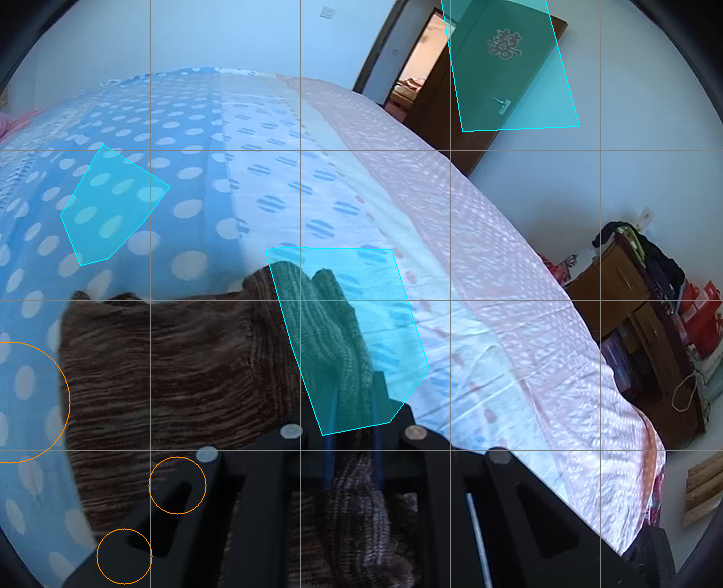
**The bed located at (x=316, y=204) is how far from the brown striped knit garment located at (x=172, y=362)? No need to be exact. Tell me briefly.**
Somewhere around 23 centimeters.

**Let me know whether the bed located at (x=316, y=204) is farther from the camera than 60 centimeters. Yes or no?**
no

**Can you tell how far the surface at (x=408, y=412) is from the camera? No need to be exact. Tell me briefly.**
Its depth is about 9 centimeters.

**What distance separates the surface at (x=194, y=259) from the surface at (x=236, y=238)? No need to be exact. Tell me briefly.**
It's about 4 centimeters.

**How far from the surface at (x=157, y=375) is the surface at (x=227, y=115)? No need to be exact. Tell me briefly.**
Just about 49 centimeters.

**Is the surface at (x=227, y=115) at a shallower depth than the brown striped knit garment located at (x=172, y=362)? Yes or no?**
no

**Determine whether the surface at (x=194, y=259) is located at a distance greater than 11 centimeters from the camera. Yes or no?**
yes

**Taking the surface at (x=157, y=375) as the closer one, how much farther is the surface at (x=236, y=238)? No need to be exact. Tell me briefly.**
Estimated 10 centimeters.

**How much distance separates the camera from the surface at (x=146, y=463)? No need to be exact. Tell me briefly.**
That's 9 centimeters.

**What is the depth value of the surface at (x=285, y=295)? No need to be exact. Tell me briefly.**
The camera is 13 centimeters from the surface at (x=285, y=295).

